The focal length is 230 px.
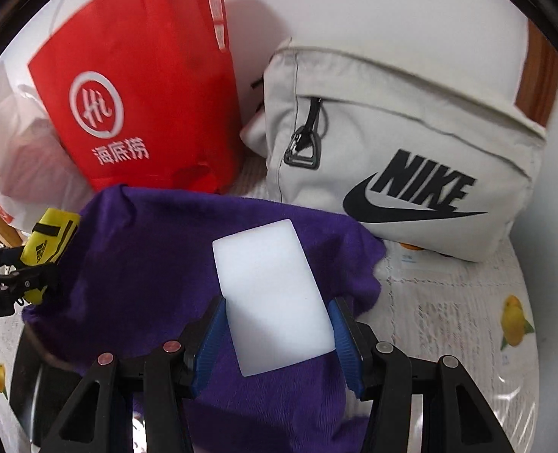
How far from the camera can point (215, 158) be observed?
233 mm

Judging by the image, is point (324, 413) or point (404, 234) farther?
point (404, 234)

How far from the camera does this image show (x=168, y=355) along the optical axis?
0.208ft

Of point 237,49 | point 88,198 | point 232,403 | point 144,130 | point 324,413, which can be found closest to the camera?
point 324,413

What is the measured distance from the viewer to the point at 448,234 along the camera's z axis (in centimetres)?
18.2

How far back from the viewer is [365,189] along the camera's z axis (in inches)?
7.25

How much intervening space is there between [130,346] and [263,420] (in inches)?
5.33

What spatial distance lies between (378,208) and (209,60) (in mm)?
211

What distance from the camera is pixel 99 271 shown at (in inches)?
8.34

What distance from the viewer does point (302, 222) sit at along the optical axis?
205 mm

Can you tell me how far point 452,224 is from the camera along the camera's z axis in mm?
174

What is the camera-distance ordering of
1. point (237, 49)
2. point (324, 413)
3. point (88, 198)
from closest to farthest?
point (324, 413), point (237, 49), point (88, 198)

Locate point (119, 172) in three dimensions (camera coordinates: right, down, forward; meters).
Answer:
(-0.198, -0.072, 0.238)

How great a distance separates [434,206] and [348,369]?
0.16 meters

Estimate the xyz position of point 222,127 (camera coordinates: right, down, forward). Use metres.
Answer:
(-0.062, -0.109, 0.234)

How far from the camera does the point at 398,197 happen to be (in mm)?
177

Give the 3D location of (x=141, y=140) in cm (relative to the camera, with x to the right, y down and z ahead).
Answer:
(-13.8, -8.9, 19.6)

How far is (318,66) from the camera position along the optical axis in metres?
0.16

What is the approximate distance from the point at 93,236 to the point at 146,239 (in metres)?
0.09

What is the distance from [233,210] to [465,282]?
10.16 inches

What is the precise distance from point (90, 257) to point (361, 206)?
0.32m

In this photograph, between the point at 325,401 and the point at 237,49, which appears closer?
the point at 325,401

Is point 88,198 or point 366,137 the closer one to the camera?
point 366,137
